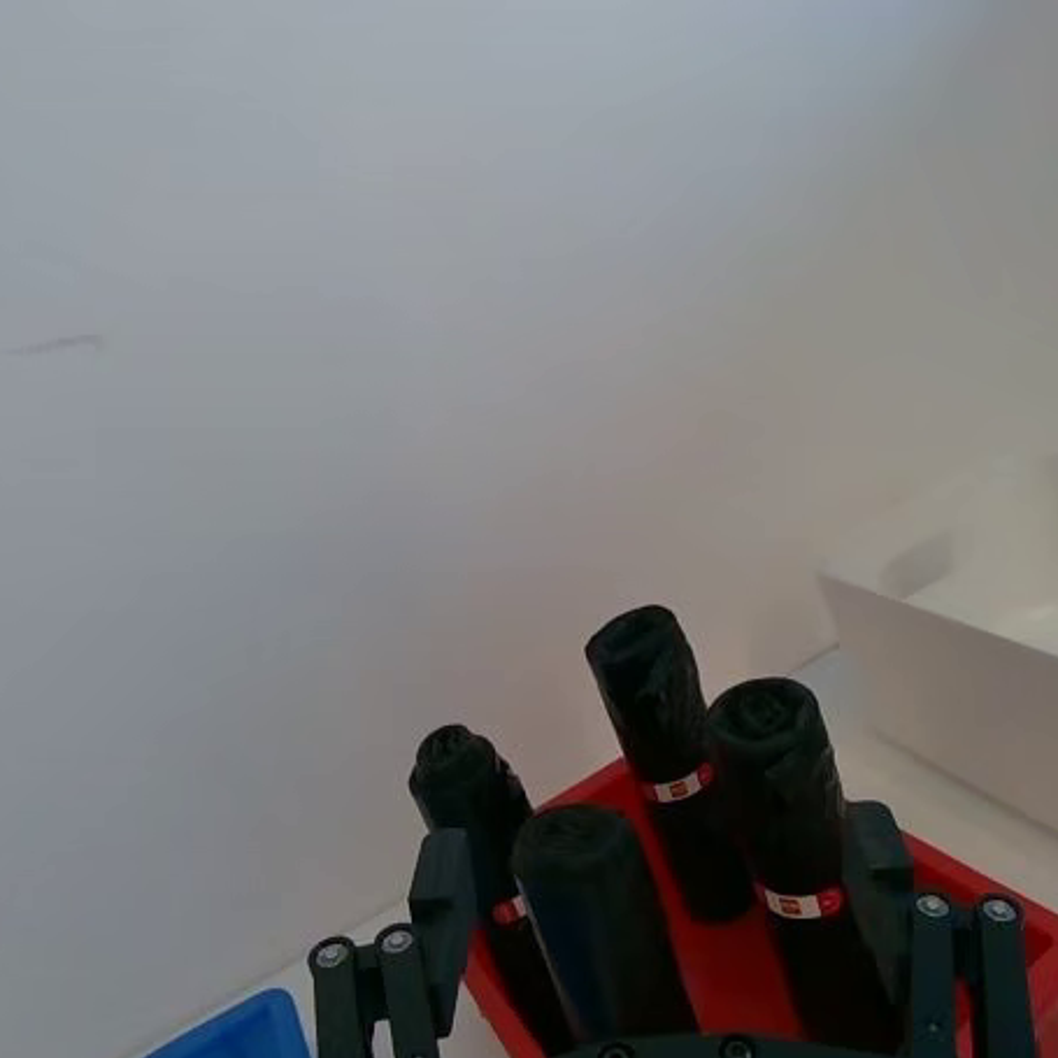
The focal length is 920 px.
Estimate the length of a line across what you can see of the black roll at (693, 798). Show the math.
Real size ~ 16.0 cm
Opposite edges: (623, 614), (738, 916)
Size in pixels = sqrt((738 - 623)**2 + (916 - 614)**2) = 323 px
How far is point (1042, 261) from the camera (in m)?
0.70
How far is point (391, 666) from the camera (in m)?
0.51
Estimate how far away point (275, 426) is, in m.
0.46
